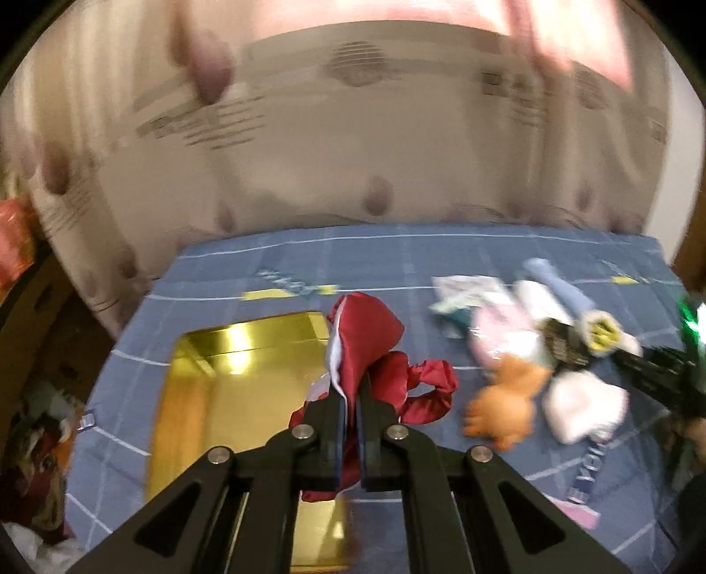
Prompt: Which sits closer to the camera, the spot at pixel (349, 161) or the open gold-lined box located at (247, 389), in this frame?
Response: Going with the open gold-lined box located at (247, 389).

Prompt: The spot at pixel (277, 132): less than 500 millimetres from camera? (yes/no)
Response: Yes.

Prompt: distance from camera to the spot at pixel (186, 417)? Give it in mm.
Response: I'd estimate 234 millimetres.

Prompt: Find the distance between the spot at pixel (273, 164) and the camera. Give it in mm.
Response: The camera is 386 millimetres from the spot at pixel (273, 164).

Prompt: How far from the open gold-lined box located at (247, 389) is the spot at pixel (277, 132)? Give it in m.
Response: 0.363 metres or so.

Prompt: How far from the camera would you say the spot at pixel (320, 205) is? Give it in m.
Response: Depth: 0.444 metres.

